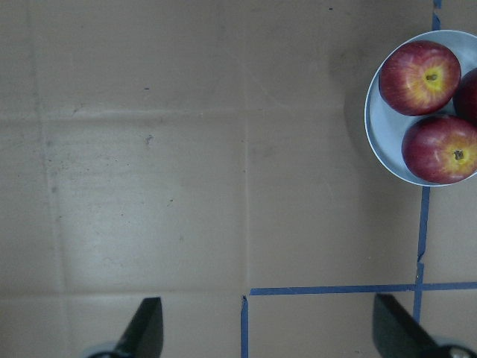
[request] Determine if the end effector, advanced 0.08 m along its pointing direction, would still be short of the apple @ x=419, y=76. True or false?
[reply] True.
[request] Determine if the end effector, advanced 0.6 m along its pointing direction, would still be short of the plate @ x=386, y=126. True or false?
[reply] False.
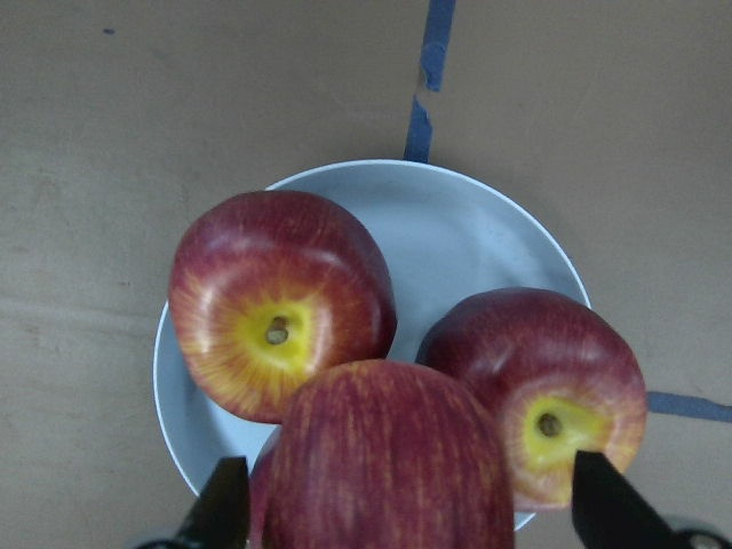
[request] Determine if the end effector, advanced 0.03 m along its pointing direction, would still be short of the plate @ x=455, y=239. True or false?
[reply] True.
